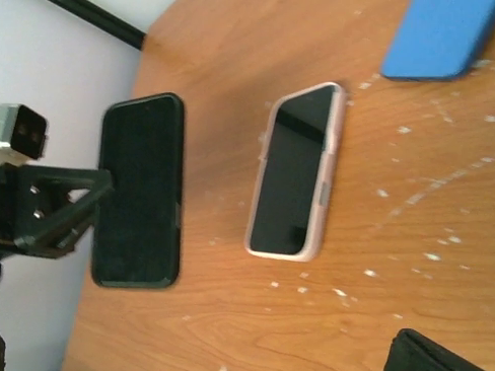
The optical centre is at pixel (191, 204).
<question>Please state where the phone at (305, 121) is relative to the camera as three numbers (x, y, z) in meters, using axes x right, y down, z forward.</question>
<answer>0.098, -0.072, 0.339</answer>
